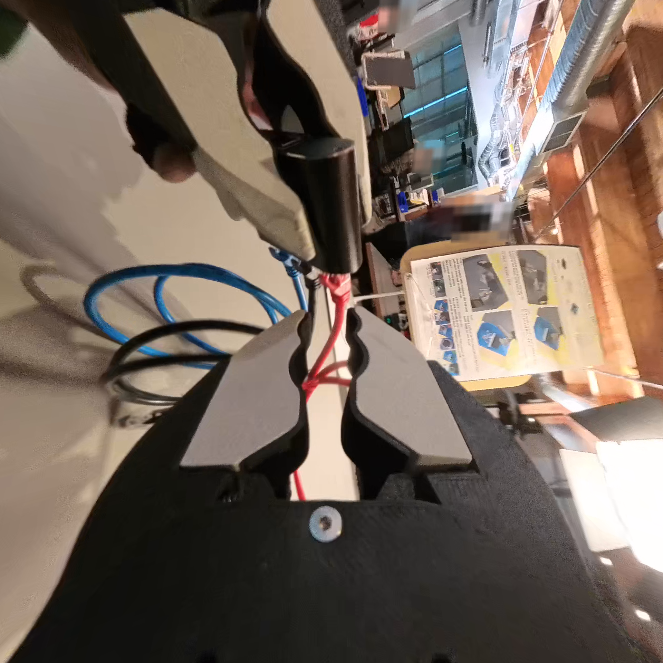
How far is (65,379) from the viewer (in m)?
0.177

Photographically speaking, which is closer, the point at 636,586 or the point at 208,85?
the point at 208,85

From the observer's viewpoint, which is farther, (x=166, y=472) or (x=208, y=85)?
(x=208, y=85)

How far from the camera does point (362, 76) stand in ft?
7.891

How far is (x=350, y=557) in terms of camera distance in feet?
0.150

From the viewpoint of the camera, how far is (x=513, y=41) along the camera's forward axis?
186.14 inches

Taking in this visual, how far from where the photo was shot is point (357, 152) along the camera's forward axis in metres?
0.120

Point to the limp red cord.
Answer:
[332,337]

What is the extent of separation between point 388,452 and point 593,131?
559.9 cm

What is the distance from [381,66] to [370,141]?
143.3cm

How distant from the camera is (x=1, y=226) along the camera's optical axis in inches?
6.38

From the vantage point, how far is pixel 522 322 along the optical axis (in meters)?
0.596

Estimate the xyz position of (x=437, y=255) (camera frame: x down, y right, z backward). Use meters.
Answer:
(-0.174, 0.243, -0.639)

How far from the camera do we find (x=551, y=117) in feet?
10.676

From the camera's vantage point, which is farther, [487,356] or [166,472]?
[487,356]

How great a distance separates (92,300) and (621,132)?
18.458ft

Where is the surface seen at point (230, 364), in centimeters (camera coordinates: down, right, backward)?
(1.1, -3.3, -9.3)

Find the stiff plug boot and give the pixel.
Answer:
(337, 285)

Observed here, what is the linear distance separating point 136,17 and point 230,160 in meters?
0.047
